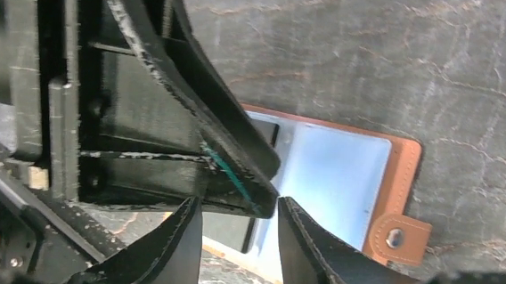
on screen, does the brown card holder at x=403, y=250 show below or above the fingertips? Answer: Below.
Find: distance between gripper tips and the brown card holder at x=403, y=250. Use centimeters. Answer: 9.8 cm.
